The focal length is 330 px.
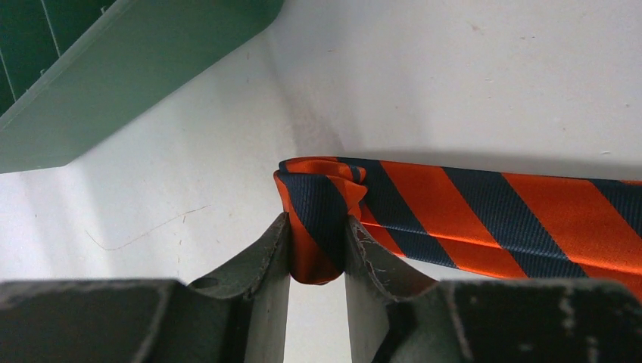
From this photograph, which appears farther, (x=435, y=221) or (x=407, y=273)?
(x=435, y=221)

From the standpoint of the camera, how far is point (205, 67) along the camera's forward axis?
210mm

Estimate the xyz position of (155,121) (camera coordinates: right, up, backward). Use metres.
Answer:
(-0.128, 0.047, -0.248)

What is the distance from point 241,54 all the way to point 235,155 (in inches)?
2.52

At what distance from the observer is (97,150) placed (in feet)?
0.941

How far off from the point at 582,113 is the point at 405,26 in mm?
86

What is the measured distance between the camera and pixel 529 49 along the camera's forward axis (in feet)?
0.451

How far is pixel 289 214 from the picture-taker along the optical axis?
132 mm

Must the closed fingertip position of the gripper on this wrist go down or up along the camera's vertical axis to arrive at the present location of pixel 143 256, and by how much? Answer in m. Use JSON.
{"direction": "down", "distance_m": 0.046}

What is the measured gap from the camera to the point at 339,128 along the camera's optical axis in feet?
0.594

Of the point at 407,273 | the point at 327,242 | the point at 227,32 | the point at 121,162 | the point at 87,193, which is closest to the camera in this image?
the point at 407,273

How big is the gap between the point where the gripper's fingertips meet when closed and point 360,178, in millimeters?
33

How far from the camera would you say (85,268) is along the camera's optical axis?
319 mm

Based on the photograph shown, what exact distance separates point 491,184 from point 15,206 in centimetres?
48.7

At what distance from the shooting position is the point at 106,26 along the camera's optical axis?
133mm

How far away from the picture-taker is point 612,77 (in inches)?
4.99

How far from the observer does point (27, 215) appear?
360 mm

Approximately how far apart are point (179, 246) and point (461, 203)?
0.207 metres

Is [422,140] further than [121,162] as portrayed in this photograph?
No

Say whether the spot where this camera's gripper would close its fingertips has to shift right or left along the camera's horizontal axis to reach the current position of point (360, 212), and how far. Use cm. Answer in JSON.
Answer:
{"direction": "right", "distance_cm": 2.2}

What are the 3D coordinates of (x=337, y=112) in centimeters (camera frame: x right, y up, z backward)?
(0.8, 3.9, -18.0)

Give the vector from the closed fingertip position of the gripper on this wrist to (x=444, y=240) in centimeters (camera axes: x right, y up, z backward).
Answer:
(6.1, -1.0, -0.6)

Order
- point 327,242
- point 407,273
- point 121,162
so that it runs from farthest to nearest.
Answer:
point 121,162
point 327,242
point 407,273

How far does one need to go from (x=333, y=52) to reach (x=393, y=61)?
0.034 m

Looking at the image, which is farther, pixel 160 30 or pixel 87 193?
pixel 87 193

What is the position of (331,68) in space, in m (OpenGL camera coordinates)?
(0.004, 0.063, -0.179)
